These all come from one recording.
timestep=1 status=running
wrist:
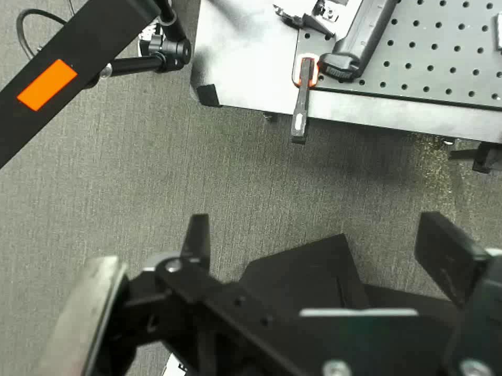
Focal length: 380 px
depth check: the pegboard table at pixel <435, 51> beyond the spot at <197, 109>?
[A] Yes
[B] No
B
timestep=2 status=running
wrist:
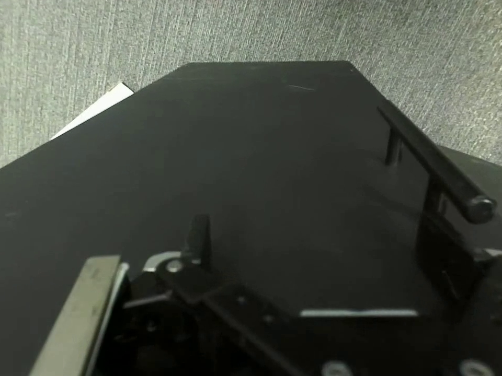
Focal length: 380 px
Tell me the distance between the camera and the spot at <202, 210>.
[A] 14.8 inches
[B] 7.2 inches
B
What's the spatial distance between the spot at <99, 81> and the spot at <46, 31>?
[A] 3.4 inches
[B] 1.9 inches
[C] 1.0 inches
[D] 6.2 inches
D
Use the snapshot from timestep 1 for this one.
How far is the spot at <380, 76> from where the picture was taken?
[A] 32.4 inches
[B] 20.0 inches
B
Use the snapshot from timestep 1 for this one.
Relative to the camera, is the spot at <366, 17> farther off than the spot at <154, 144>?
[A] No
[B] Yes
A
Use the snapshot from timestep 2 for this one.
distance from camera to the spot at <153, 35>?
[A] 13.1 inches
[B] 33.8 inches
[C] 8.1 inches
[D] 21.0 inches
B
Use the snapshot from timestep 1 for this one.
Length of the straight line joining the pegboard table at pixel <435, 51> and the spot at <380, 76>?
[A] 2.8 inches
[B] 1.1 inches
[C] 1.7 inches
A
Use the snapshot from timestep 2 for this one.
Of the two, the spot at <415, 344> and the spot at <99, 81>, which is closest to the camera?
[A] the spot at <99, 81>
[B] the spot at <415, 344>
B
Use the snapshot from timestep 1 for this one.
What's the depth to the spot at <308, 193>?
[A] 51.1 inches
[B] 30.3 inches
A
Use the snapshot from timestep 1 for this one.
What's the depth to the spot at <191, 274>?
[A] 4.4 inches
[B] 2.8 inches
A
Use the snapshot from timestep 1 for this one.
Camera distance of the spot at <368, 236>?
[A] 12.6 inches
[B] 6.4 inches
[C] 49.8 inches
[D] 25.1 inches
C
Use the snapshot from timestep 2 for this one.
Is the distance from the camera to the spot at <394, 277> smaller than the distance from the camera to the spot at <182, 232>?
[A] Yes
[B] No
A
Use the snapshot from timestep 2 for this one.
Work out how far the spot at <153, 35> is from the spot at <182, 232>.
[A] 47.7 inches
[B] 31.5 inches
B
